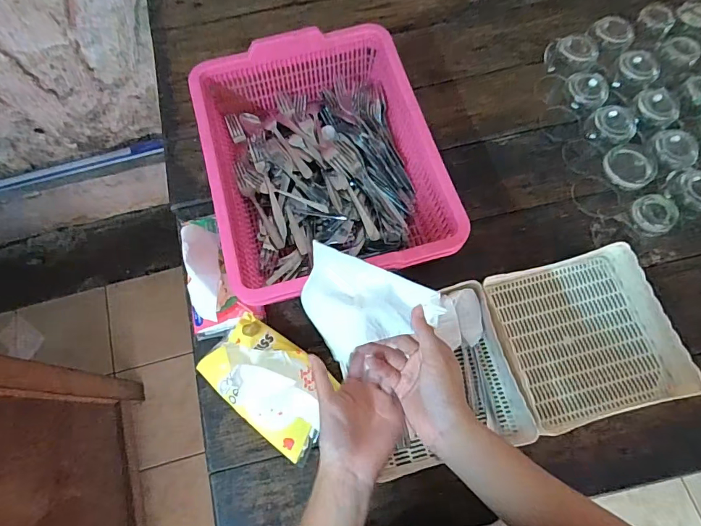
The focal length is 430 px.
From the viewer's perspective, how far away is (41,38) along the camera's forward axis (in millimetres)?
941

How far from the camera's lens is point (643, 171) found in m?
0.620

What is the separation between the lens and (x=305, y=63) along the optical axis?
662 millimetres

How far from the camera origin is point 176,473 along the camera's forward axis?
1.153 meters

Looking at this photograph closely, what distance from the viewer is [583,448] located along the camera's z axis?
1.831 ft

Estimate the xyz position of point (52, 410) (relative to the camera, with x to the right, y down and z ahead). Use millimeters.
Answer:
(-616, 304, 832)

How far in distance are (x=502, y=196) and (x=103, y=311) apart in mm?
1246

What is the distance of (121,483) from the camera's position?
0.983 meters

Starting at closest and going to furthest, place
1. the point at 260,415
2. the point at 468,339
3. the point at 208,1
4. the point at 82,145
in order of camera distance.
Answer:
the point at 260,415 → the point at 468,339 → the point at 208,1 → the point at 82,145

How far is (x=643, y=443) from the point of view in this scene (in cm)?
53.9

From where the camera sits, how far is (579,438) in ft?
1.845

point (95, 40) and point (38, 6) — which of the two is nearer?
point (38, 6)

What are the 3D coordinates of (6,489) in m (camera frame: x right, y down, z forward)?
(-0.584, 0.384, 0.674)

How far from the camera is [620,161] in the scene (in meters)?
0.623

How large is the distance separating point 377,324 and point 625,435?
0.397 m

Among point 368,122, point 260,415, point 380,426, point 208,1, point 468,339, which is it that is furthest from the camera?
point 208,1

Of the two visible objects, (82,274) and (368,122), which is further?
(82,274)

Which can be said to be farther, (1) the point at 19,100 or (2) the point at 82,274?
(2) the point at 82,274

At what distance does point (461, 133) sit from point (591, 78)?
200 millimetres

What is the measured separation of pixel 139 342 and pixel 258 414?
36.45 inches

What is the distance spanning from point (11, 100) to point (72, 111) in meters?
0.134

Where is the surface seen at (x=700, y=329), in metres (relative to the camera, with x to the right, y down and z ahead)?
(0.493, 0.095, 0.631)

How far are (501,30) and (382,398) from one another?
0.724 meters
